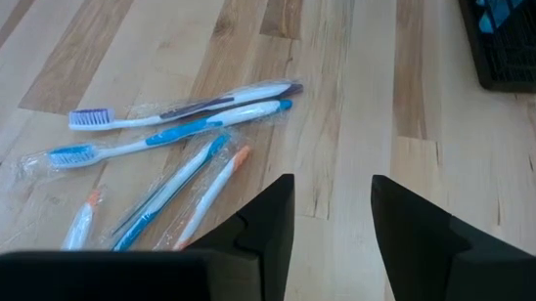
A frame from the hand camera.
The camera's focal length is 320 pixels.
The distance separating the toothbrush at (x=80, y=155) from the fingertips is 21 centimeters.
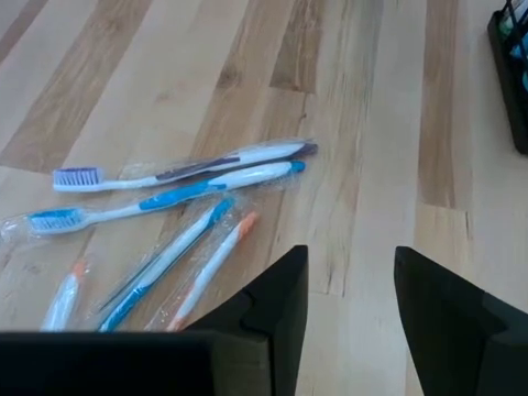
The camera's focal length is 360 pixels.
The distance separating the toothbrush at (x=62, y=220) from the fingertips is 21 centimeters.
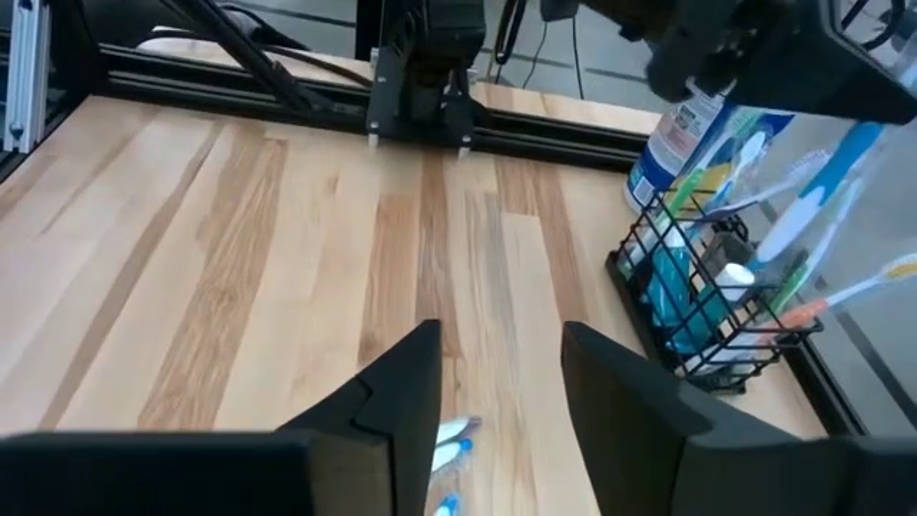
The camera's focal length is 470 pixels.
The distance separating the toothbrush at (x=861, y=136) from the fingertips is 27 centimeters.
